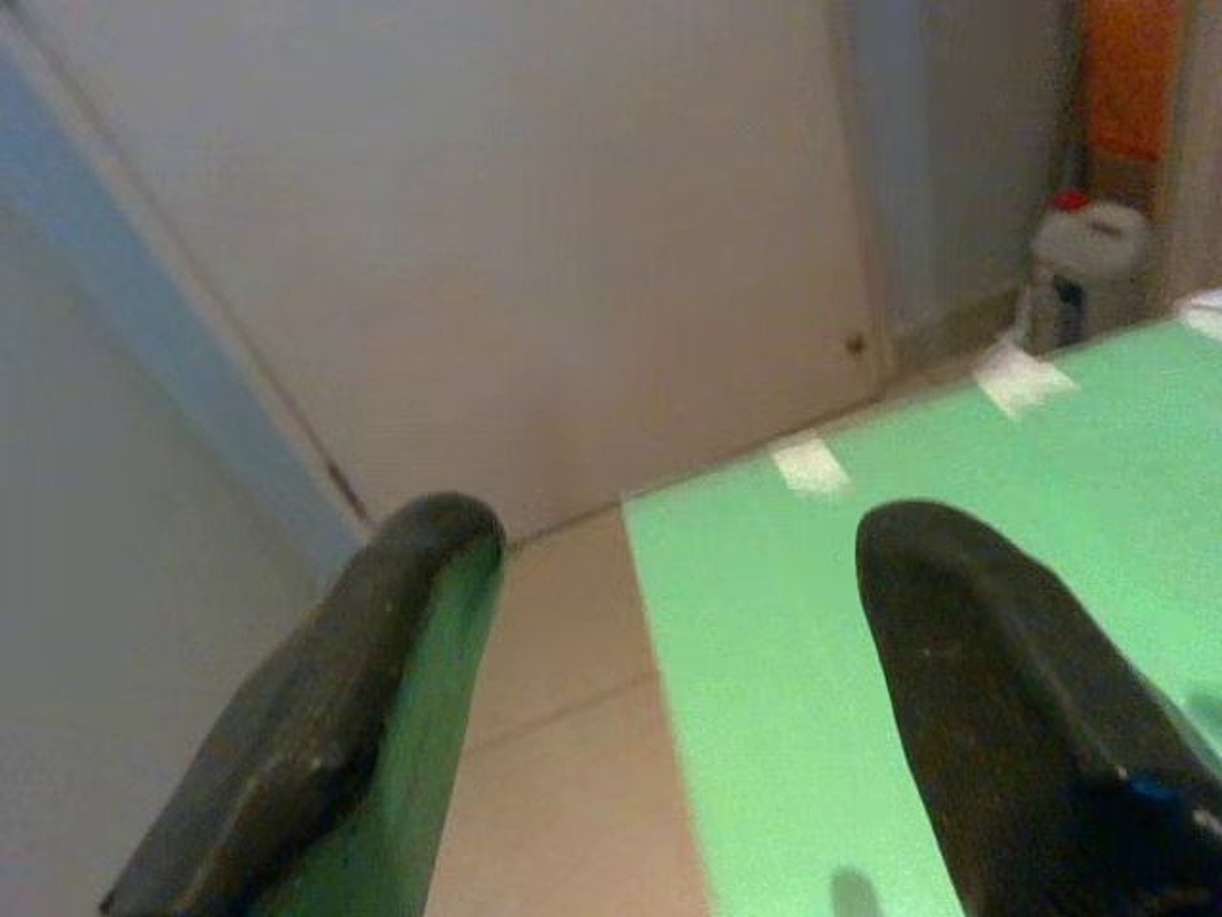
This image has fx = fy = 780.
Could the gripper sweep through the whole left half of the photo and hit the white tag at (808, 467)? No
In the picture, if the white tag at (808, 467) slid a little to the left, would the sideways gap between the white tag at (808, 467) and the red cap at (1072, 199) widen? Yes
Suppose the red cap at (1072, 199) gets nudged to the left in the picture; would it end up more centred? Yes
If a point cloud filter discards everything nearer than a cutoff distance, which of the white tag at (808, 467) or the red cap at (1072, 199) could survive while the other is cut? The red cap
